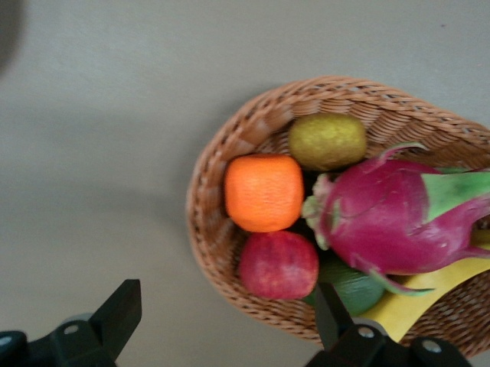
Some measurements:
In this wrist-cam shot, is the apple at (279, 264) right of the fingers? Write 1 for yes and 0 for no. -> 1
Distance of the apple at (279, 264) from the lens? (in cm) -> About 25.1 centimetres.
